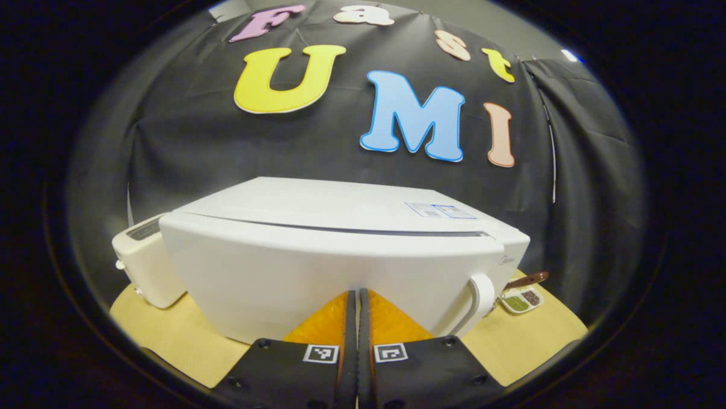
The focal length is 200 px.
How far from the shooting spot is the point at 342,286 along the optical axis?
0.140 m

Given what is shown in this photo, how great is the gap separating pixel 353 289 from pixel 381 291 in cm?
2.4

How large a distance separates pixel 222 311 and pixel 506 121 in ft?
3.550

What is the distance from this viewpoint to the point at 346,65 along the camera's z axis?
0.454 m

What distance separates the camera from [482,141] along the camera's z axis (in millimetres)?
597

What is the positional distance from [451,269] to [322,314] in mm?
113

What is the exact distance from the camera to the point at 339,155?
0.521 metres

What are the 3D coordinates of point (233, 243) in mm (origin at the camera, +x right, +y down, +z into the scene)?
(-99, 33, 120)

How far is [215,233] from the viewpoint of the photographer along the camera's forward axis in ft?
0.386

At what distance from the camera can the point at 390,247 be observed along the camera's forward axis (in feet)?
0.452

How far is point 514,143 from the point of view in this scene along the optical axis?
622 millimetres

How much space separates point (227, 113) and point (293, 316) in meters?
0.598

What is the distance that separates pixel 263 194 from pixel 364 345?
24.9 centimetres

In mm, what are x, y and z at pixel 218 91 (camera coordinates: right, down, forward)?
(-456, -412, 370)

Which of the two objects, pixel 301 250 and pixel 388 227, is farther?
pixel 388 227

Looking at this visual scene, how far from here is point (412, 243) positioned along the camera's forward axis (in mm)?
146

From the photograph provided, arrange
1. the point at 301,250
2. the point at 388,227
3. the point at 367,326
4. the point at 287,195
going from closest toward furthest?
the point at 367,326
the point at 301,250
the point at 388,227
the point at 287,195

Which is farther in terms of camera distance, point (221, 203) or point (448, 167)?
point (448, 167)

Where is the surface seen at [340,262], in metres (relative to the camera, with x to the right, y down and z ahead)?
(-0.016, 0.047, 0.133)

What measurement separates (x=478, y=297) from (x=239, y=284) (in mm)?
218

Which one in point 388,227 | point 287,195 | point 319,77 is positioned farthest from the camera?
point 319,77

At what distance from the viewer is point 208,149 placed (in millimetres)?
411

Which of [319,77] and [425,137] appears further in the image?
[425,137]
